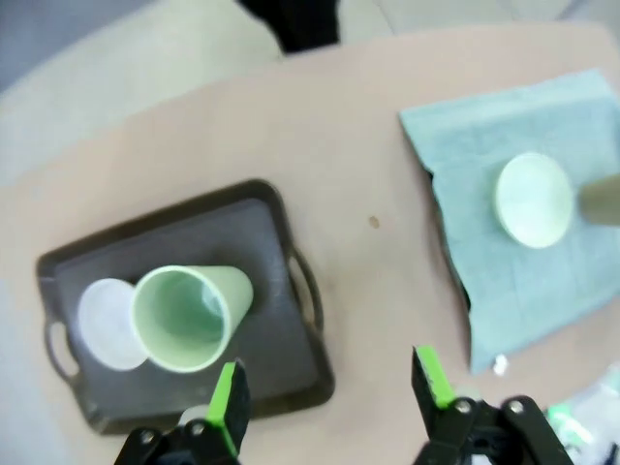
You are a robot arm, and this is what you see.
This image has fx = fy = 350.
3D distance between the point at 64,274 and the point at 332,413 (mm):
407
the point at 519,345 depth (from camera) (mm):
400
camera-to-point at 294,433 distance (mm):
424
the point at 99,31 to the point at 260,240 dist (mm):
1557
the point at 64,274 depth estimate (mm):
398
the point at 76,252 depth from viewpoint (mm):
398
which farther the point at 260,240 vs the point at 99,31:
point at 99,31
